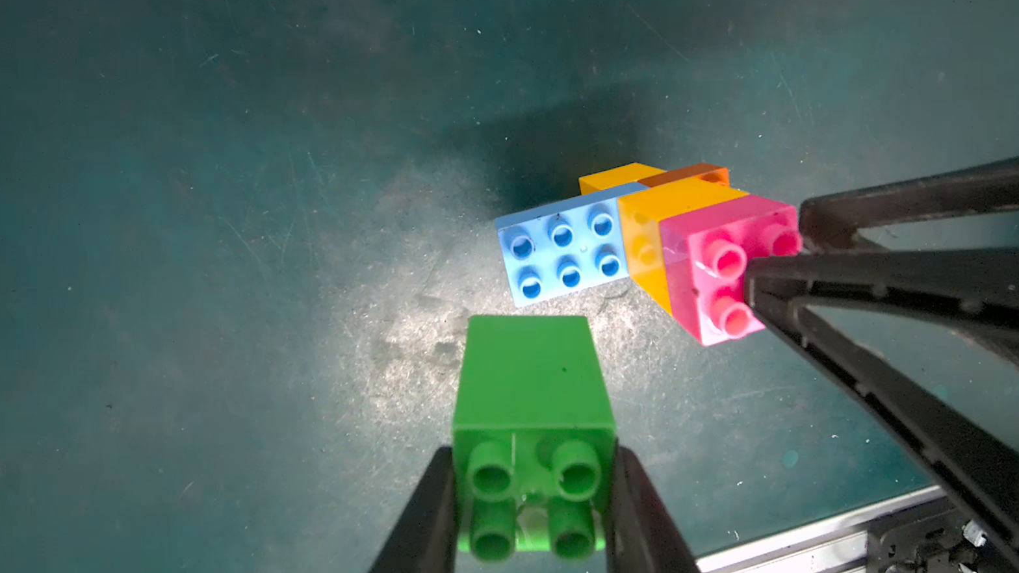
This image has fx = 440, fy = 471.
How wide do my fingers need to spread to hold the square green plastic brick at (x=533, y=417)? 3.1 cm
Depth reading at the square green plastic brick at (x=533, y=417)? 8.6 cm
